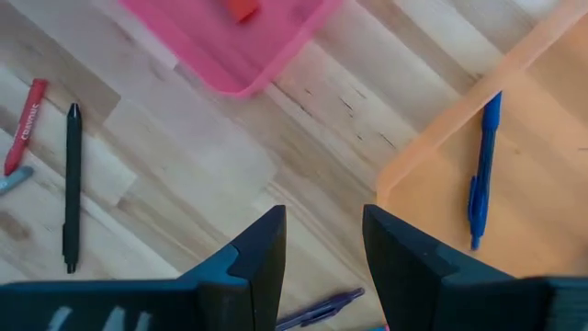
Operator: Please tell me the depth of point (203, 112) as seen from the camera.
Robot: around 25 cm
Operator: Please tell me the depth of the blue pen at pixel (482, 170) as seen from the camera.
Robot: around 24 cm
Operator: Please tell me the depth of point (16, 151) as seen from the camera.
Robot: around 25 cm
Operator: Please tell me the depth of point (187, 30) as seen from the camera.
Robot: around 24 cm
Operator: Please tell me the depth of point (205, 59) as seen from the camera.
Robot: around 24 cm
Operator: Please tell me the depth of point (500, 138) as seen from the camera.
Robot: around 24 cm
